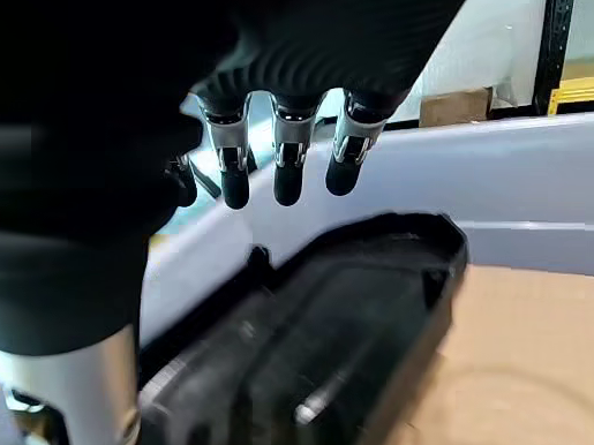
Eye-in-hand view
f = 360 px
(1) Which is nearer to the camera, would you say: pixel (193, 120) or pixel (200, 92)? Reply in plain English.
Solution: Checking pixel (193, 120) against pixel (200, 92), the one with less depth is pixel (193, 120).
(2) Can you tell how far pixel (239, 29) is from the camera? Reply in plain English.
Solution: The picture puts pixel (239, 29) at a depth of 6.2 centimeters.
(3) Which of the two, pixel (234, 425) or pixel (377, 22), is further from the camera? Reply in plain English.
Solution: Of pixel (234, 425) and pixel (377, 22), the more remote from the camera is pixel (234, 425).
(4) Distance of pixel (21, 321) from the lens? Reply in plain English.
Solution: Pixel (21, 321) sits 5.0 centimeters from the camera.
